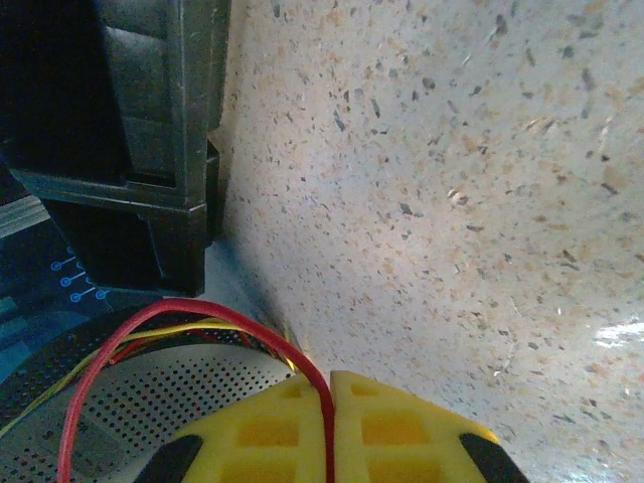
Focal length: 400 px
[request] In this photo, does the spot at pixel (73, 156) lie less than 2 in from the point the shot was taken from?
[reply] no
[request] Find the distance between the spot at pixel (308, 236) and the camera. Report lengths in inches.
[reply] 6.4 in
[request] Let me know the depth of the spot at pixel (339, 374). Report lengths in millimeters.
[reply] 88 mm
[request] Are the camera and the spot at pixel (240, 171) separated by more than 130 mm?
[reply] yes
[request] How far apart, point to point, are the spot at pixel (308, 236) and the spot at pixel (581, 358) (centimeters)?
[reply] 10.3 cm
